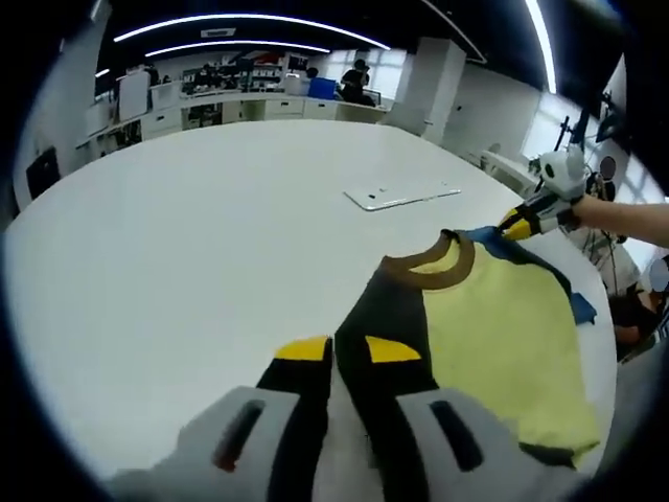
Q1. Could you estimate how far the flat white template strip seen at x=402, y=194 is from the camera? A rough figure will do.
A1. 353 millimeters

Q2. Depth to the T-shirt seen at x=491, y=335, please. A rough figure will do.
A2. 157 millimeters

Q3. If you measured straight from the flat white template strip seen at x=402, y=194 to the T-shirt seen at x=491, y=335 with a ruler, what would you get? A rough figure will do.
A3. 261 millimeters

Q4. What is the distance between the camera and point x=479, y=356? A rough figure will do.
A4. 141 millimeters

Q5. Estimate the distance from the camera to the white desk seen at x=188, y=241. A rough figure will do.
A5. 189 millimeters

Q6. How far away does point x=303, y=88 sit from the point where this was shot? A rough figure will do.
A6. 2099 millimeters

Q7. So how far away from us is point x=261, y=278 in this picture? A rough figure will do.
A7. 177 millimeters

